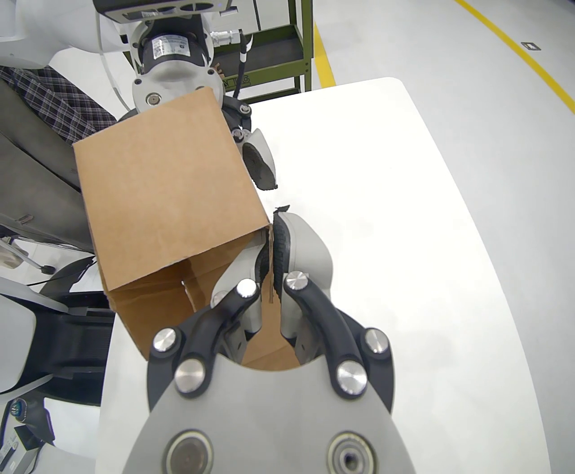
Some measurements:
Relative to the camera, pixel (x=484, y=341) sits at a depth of 24.7 cm.
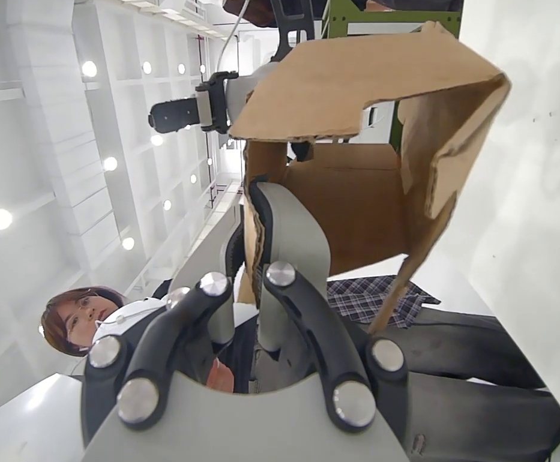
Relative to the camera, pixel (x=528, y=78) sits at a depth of 29.7 cm.
